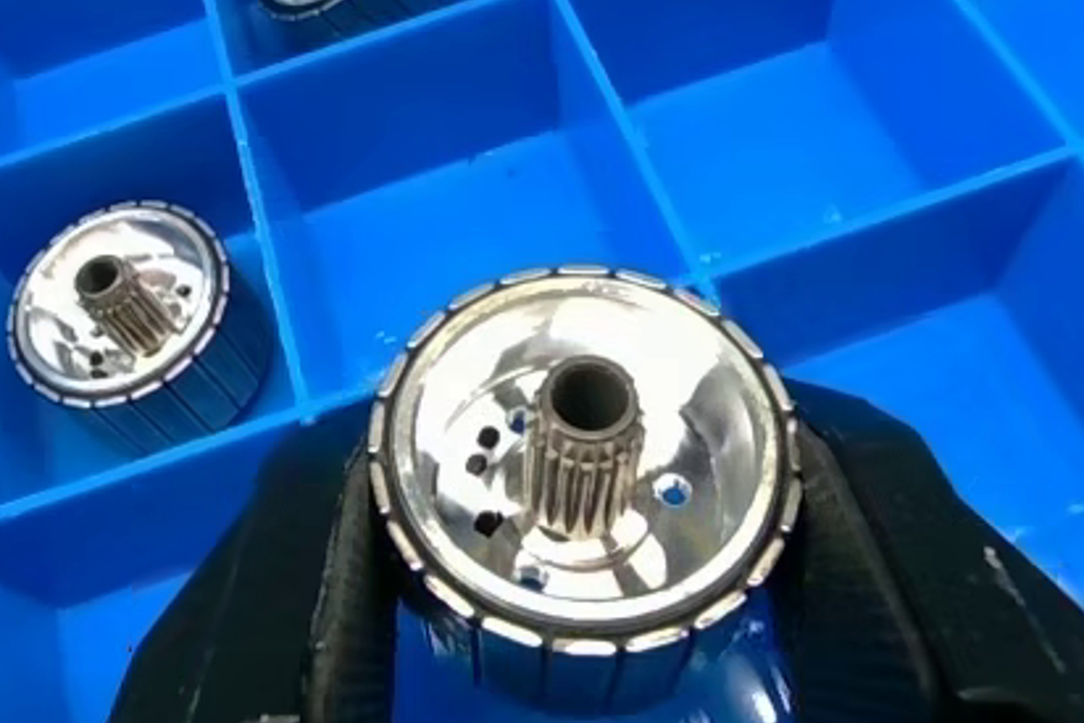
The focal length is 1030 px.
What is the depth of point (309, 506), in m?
0.08
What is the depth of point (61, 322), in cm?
14.1
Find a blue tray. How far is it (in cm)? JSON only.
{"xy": [932, 30], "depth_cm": 14.3}
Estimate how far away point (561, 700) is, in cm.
8.8
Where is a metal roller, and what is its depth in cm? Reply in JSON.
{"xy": [582, 437], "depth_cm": 8.2}
